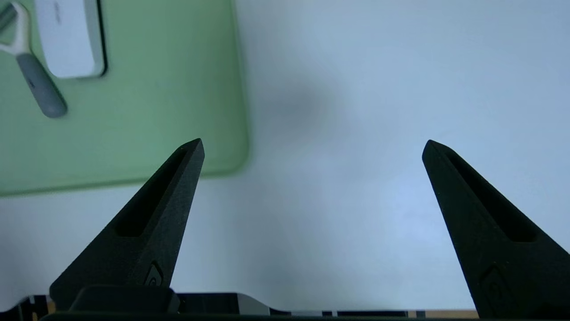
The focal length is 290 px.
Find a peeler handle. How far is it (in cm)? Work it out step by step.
Location: (42, 87)
Opposite edges: (22, 53), (59, 116)
Size in pixels = √((59 - 22)² + (116 - 53)²) = 73 px
True size ≈ 8.9 cm
Depth = focal length · true size / size in pixels = 290 · 8.9 / 73 = 35.4 cm
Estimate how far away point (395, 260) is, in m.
0.313
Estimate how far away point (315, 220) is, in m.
0.323
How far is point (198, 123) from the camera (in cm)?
33.2
